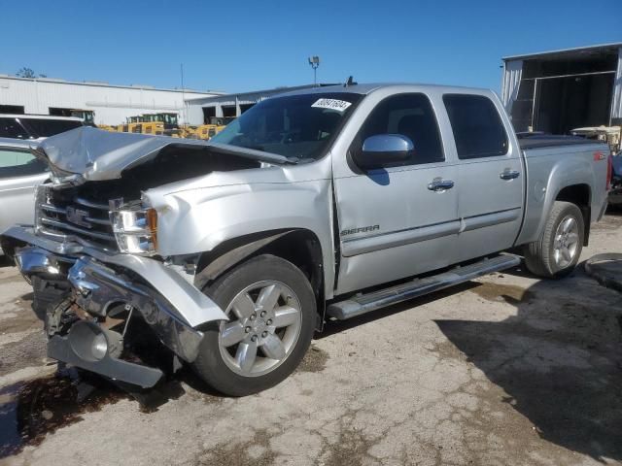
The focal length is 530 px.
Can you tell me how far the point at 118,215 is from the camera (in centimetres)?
278

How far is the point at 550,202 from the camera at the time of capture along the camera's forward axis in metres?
5.25

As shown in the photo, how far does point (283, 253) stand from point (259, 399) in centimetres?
92

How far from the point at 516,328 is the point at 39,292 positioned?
3.61m

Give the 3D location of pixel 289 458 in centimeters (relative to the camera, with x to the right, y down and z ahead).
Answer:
(-11, 112, 265)

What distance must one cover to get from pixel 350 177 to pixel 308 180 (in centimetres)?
35

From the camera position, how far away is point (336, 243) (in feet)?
11.4

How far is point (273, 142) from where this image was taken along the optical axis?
3986 mm

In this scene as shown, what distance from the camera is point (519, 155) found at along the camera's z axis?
15.9 ft

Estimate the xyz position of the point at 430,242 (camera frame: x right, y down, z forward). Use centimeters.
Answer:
(92, 7, 411)

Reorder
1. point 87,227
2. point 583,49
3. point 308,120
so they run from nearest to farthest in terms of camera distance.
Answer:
point 87,227, point 308,120, point 583,49

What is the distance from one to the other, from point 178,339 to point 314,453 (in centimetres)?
90

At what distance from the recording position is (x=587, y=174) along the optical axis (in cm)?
561

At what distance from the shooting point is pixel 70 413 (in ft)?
10.1

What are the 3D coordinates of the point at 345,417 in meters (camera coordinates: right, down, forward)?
(0.20, 1.05, 3.02)

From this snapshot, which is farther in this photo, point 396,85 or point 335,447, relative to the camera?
point 396,85

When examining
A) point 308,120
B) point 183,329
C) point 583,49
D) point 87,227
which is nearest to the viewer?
point 183,329

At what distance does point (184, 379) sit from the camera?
11.4ft

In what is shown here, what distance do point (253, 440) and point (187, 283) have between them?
35.7 inches

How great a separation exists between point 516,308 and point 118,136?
372cm

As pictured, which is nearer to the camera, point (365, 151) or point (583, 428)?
point (583, 428)

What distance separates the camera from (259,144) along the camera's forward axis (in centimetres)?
404

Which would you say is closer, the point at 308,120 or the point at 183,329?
the point at 183,329
